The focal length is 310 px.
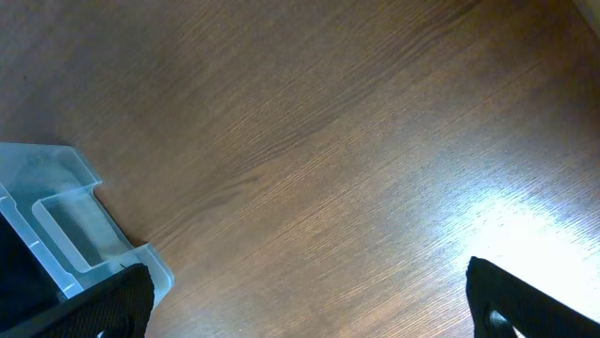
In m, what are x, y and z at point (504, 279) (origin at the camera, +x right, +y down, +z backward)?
(0.053, 0.029, -0.079)

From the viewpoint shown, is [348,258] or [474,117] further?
[348,258]

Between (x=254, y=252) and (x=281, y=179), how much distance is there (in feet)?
0.339

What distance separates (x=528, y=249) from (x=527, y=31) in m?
0.239

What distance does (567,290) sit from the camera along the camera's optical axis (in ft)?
1.147

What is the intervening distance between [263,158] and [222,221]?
0.099m

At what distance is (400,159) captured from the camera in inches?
13.94

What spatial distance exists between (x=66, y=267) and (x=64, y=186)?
0.117 m

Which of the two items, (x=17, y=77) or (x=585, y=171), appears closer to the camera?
(x=585, y=171)

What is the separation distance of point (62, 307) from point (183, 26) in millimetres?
373

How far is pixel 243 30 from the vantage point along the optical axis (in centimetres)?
35.8

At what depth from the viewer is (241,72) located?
1.196ft

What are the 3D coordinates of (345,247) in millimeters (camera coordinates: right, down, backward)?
(56, 96, -377)

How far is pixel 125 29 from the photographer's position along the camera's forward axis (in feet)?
1.236

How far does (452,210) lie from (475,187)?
35 mm

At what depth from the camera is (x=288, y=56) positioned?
1.165ft

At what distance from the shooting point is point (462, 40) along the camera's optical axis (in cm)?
32.9

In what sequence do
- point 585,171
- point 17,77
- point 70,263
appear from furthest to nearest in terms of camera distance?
point 17,77
point 585,171
point 70,263

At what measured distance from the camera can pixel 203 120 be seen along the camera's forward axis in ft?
1.244

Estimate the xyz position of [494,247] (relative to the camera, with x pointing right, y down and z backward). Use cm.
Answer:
(22.5, 9.1, -35.4)

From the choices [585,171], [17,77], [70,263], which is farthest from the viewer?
[17,77]

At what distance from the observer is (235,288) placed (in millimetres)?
404

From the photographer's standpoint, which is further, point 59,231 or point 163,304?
point 163,304
